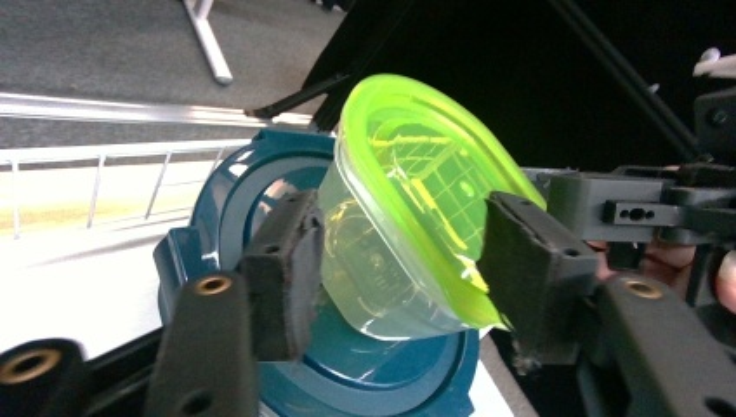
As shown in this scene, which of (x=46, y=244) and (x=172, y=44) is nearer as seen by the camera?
(x=46, y=244)

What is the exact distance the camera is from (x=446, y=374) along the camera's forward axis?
0.170m

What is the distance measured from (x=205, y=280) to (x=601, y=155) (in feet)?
3.818

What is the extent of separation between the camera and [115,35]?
1.297 metres

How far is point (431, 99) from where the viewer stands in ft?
0.540

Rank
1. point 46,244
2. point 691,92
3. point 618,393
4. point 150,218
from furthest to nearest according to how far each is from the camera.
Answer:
1. point 691,92
2. point 150,218
3. point 46,244
4. point 618,393

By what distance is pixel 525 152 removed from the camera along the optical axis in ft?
3.729

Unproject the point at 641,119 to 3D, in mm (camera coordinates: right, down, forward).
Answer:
(703, -231, 961)

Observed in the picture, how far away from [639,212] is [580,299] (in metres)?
0.093

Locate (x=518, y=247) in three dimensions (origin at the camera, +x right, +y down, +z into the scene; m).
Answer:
(0.035, 0.009, 0.087)

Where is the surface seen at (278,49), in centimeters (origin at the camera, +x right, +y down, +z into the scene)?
(-45.1, -80.3, 189.1)

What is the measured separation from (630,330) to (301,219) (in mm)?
67

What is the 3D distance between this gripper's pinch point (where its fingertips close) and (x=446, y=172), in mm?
76

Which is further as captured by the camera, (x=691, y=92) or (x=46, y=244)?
(x=691, y=92)

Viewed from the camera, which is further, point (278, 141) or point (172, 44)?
point (172, 44)

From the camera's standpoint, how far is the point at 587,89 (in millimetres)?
1029

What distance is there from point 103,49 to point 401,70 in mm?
1003

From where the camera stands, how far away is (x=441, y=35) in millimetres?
1270

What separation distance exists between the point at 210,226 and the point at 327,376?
69 mm

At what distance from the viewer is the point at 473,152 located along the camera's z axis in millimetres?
175

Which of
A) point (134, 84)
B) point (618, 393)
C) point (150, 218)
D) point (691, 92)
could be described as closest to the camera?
point (618, 393)

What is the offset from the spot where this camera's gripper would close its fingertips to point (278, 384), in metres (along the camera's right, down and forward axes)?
(-0.038, 0.049, 0.006)

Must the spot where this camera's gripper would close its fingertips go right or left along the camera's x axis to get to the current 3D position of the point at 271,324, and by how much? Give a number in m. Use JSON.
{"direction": "left", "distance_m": 0.030}

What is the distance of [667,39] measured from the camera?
36.24 inches

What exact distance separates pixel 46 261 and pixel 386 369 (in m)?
0.150

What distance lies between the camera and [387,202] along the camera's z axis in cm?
10.9

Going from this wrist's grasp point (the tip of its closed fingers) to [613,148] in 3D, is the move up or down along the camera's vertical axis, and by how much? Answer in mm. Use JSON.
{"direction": "up", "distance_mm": 168}
